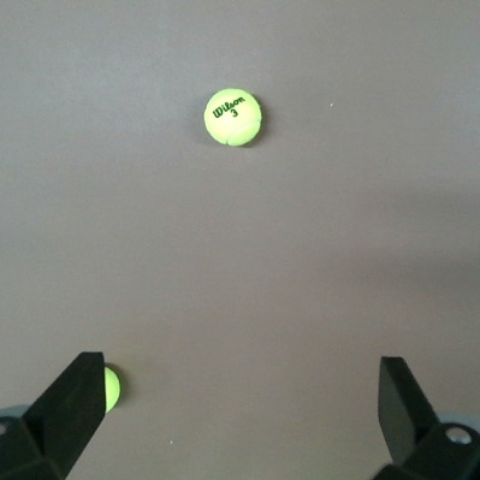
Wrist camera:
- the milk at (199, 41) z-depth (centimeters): Not in this picture
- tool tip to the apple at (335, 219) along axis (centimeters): Not visible
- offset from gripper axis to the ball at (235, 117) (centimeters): 3.3 left and 13.2 up
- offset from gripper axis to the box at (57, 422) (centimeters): Not in frame
